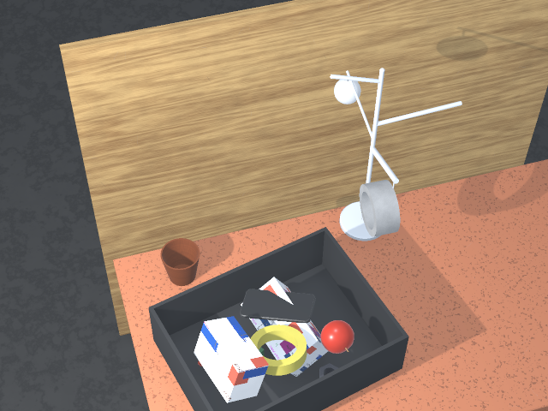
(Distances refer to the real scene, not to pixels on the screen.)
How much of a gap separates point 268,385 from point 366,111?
0.879 m

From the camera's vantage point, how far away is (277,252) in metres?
2.033

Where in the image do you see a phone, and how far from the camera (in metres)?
(277, 306), 1.975 metres

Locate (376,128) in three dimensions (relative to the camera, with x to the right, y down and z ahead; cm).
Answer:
(20.1, -15.1, 199.2)

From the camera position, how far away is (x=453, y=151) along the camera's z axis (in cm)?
281.8

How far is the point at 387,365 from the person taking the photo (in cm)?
195.5

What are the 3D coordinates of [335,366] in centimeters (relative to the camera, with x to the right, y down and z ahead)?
(12.1, 31.7, 200.4)

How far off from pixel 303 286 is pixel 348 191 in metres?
0.738

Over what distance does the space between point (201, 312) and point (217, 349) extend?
20.8 cm

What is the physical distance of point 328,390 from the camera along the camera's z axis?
1.894 m

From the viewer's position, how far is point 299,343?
1.898 m

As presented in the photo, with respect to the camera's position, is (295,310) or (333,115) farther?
(333,115)

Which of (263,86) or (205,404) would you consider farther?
(263,86)

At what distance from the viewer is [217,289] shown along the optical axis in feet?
6.617

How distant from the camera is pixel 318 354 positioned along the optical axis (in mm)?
1967

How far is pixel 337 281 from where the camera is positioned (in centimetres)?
211.4

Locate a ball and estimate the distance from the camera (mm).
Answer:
[346, 92], 2115 mm

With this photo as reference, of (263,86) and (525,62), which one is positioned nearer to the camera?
(263,86)

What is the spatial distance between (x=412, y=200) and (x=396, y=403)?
0.511 m
